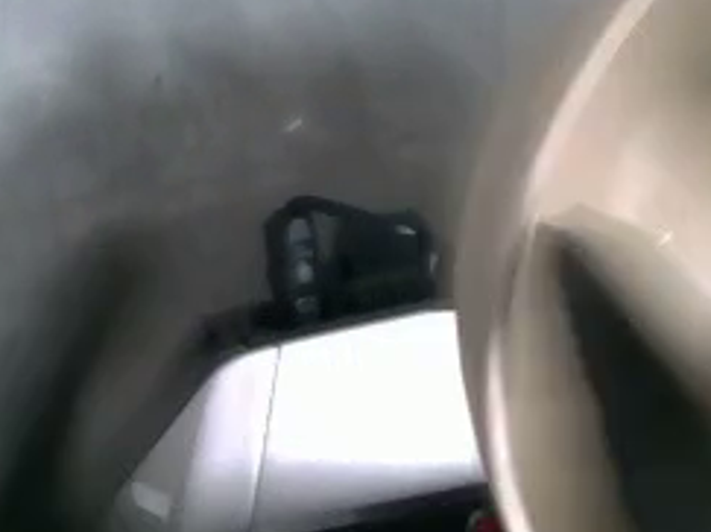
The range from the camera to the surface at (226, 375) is 16 inches.
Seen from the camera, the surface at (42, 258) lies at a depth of 25 inches.
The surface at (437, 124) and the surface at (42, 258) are 11 inches apart.
